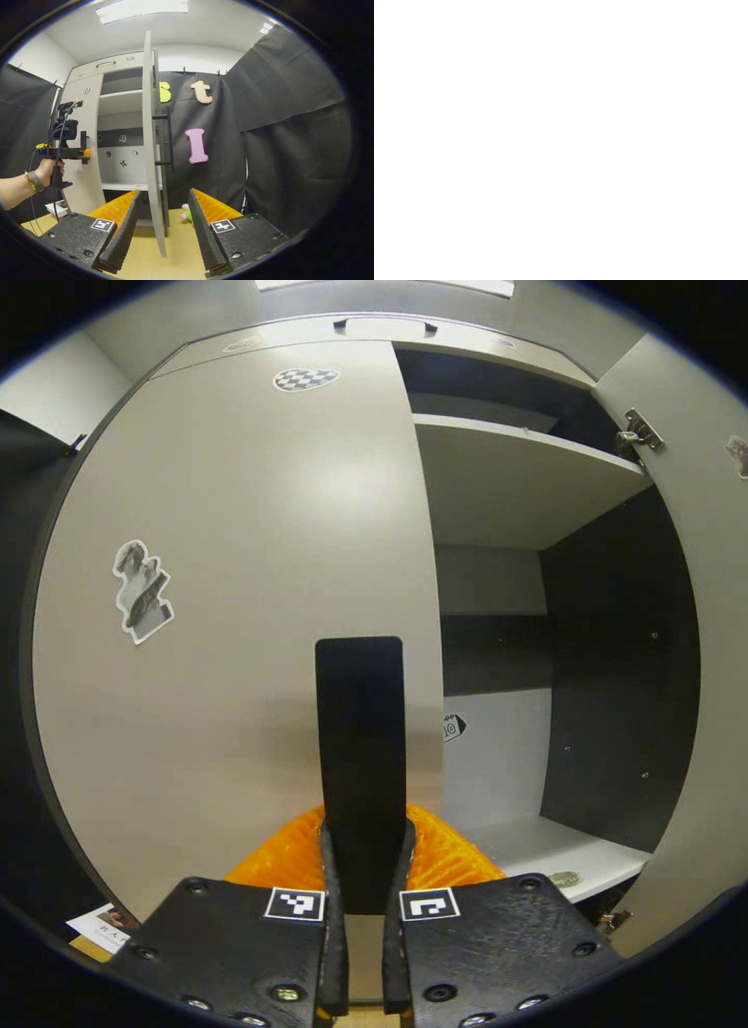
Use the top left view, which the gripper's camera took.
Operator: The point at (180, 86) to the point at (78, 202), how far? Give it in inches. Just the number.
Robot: 48.9
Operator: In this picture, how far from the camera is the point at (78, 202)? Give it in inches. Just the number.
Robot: 13.6
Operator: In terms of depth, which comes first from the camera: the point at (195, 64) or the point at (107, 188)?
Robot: point at (107, 188)
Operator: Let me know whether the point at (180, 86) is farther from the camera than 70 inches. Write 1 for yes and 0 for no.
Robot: 0
